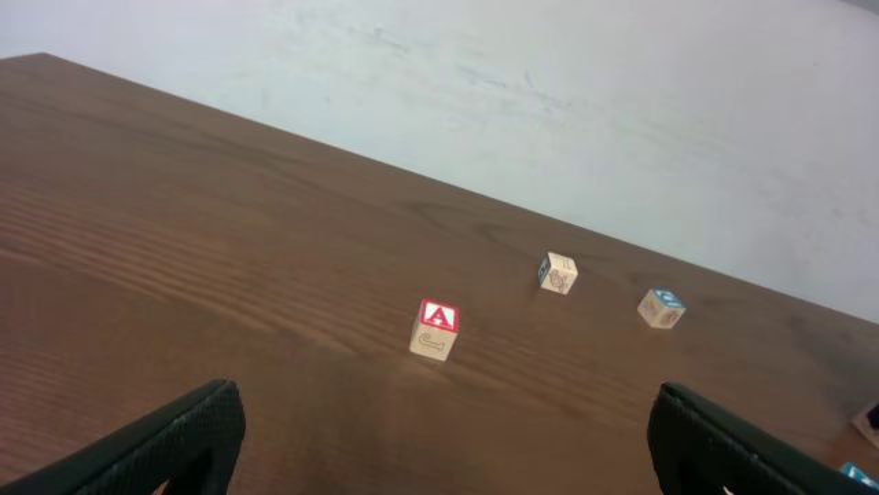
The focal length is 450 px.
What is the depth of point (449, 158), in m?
0.632
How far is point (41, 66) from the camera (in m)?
0.538
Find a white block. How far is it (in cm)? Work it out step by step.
Position in the image: (661, 308)
Edges: (646, 294), (674, 323)
Size in the image = sqrt((674 - 646)^2 + (323 - 294)^2) = 40 px
True size ≈ 4.1 cm
Depth = focal length * true size / size in the image = 450 * 4.1 / 40 = 46.1 cm
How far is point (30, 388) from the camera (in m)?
0.233
